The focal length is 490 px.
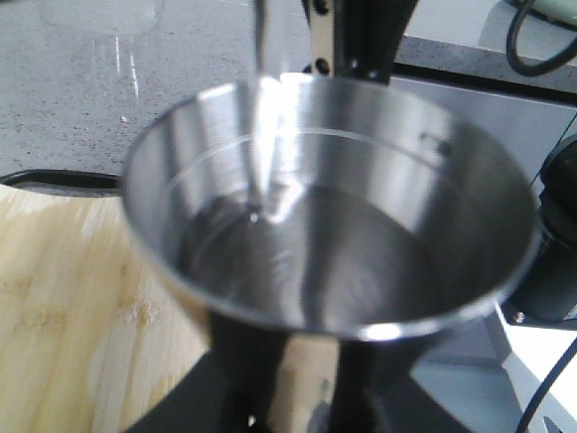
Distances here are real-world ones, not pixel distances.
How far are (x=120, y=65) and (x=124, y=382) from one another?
322mm

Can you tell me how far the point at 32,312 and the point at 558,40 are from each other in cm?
83.4

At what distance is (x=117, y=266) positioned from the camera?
253 millimetres

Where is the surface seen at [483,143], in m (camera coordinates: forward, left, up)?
(0.088, -0.035, 0.013)

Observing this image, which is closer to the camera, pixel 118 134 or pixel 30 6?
pixel 118 134

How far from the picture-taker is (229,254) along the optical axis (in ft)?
0.354

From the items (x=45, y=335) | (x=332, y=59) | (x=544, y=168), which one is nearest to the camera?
(x=332, y=59)

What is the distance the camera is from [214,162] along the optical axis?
0.097 m

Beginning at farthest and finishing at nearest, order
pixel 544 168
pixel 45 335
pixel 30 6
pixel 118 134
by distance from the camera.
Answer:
pixel 30 6 → pixel 544 168 → pixel 118 134 → pixel 45 335

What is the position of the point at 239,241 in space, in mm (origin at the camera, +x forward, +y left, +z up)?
(110, 11, -6)

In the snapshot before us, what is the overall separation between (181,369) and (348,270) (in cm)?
13.3

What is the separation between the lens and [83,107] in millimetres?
382

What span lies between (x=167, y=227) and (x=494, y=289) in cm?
5.5

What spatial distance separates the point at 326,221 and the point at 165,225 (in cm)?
4.0

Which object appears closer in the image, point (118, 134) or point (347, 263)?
point (347, 263)

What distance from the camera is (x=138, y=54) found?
46.5cm

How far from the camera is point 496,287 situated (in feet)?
0.249

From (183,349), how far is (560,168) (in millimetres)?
329

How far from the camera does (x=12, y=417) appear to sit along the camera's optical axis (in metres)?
0.192

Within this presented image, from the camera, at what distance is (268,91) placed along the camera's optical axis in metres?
0.097

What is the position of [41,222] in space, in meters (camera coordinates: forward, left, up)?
(0.265, 0.131, -0.003)

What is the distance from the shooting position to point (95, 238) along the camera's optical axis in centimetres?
26.4
